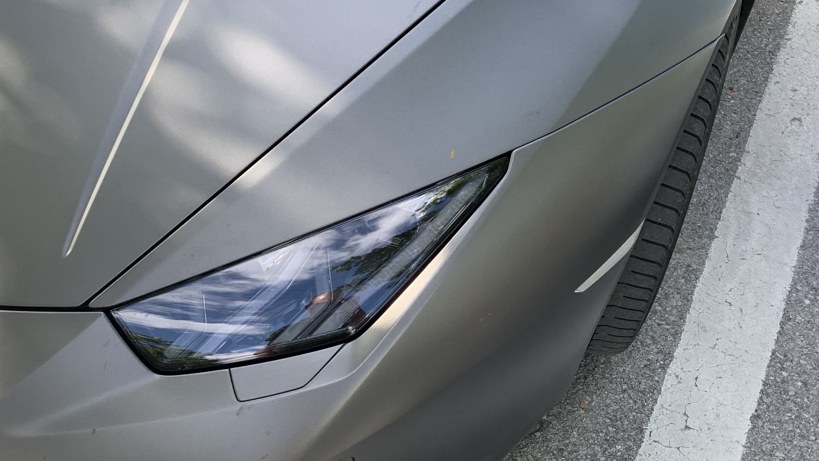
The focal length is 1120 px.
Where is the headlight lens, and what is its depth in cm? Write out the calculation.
Position in the image: (304, 285)
Edge pixels: (142, 354), (505, 169)
Size in the image = √((505 − 142)² + (354 − 169)²) = 407 px
Actual size ≈ 49.0 cm
Distance = focal length × actual size ÷ size in the image = 1120 × 49.0 ÷ 407 = 134.8 cm
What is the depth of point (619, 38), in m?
1.468
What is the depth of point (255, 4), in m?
1.423
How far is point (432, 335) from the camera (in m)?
1.354
